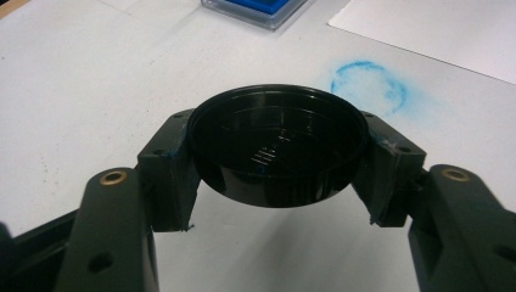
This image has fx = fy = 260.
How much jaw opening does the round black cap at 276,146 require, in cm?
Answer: ~5.6 centimetres
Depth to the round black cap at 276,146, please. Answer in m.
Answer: ~0.103 metres
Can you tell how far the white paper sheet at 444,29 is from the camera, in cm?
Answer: ~18.4 centimetres
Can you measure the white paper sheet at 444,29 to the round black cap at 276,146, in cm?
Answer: ~17.0 centimetres
